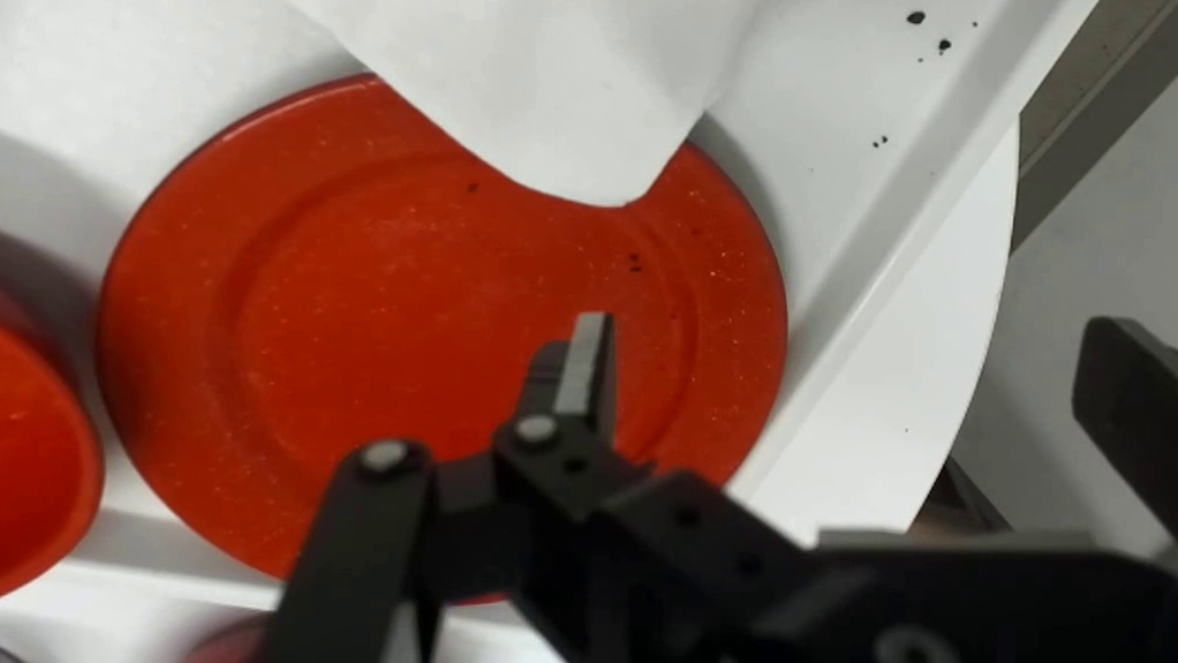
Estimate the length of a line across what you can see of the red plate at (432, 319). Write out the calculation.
Real span ≈ 24.6 cm
Edge pixels: (98, 375), (764, 231)
Span in pixels = √((764 − 98)² + (375 − 231)²) = 681 px
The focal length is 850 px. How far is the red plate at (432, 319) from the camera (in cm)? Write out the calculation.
Distance from the camera = focal length × real span / span in pixels = 850 × 24.6 / 681 = 30.7 cm
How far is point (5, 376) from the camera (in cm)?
29.3
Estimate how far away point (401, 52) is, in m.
0.27
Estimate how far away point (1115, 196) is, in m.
1.34
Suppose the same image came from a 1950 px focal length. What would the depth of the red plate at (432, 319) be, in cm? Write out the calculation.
Distance from the camera = focal length × real span / span in pixels = 1950 × 24.6 / 681 = 70.4 cm
